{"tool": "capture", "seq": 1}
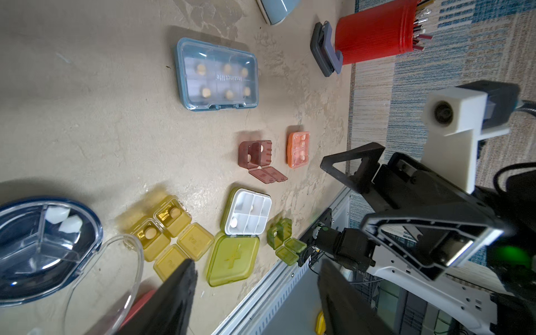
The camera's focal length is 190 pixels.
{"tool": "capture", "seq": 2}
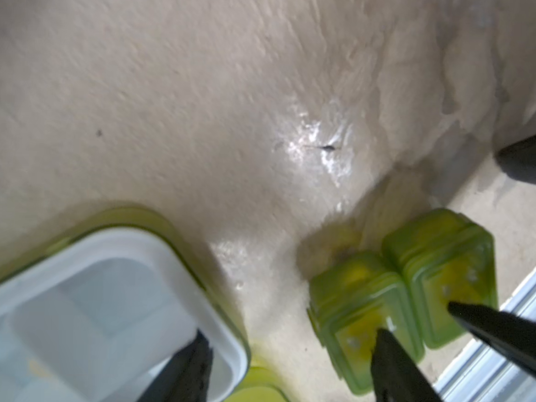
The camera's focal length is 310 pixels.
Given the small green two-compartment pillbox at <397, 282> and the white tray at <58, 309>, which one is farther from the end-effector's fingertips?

white tray

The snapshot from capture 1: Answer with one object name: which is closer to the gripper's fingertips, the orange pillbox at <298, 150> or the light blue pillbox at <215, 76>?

light blue pillbox

